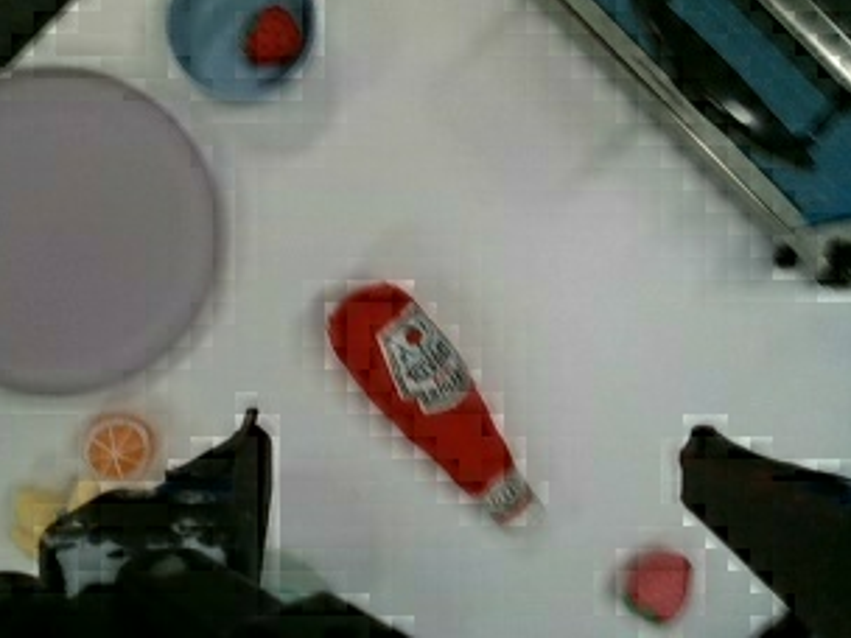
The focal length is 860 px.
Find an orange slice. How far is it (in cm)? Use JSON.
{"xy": [118, 446], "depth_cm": 63.1}
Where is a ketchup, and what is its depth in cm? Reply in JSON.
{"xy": [396, 351], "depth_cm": 61.5}
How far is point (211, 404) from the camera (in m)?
0.63
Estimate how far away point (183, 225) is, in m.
0.63
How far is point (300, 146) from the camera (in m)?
0.63
